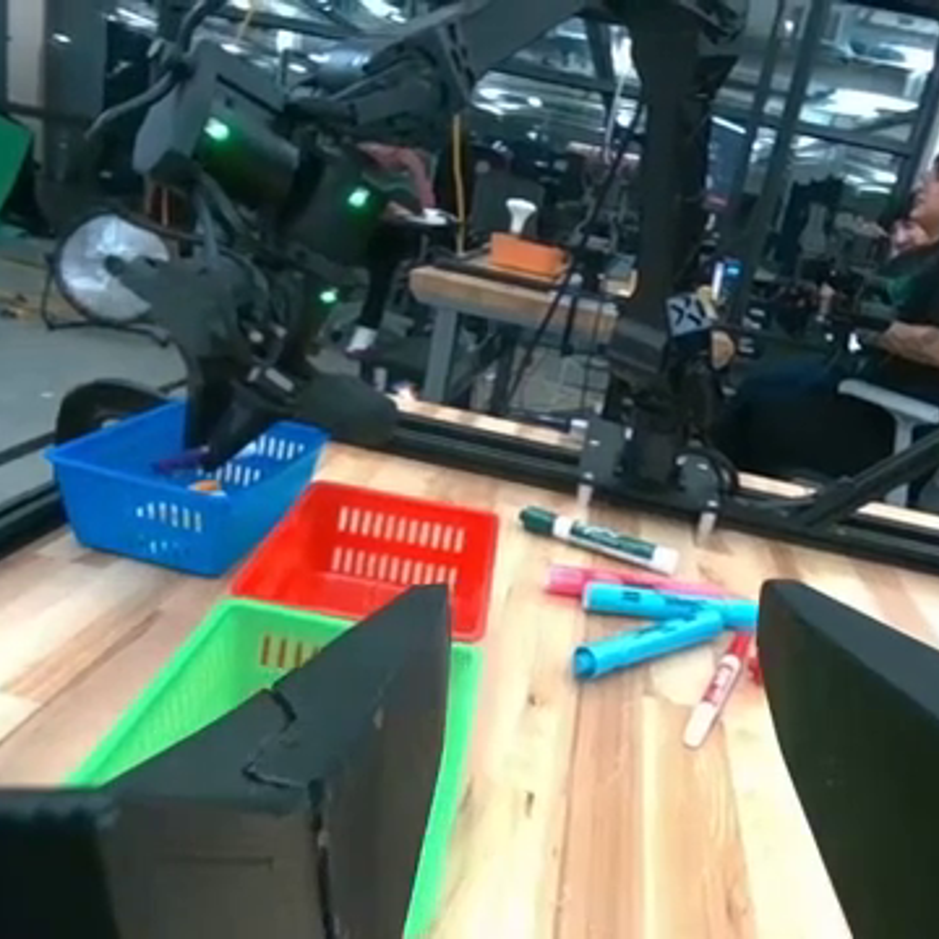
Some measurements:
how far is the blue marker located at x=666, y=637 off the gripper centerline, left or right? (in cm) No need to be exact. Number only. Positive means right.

+7

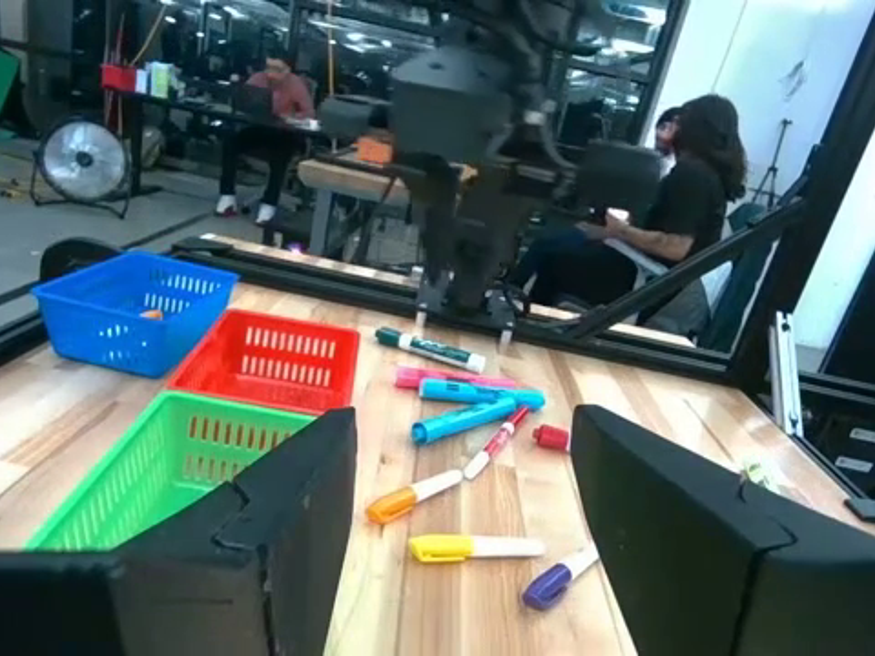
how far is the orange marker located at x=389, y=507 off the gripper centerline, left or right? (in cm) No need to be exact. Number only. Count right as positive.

-3

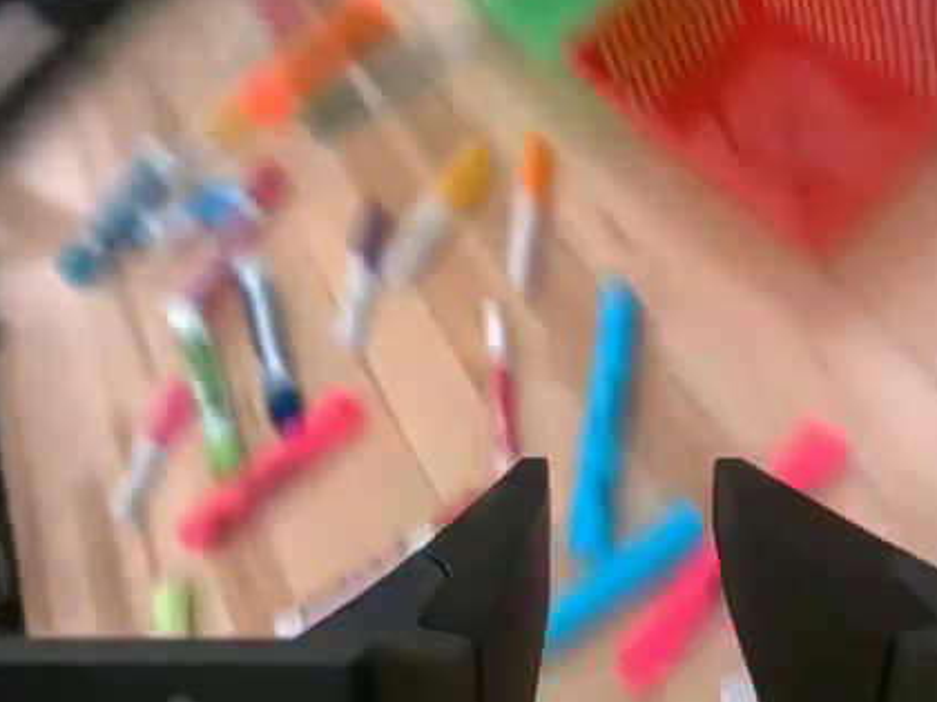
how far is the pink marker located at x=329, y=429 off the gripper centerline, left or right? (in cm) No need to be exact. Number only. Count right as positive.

-13

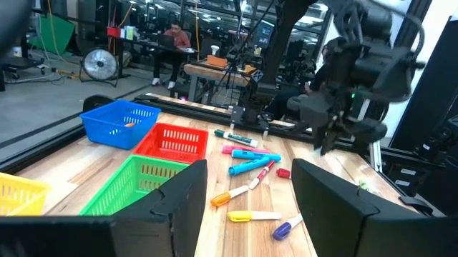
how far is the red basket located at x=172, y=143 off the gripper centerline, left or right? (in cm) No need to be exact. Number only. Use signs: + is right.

-14

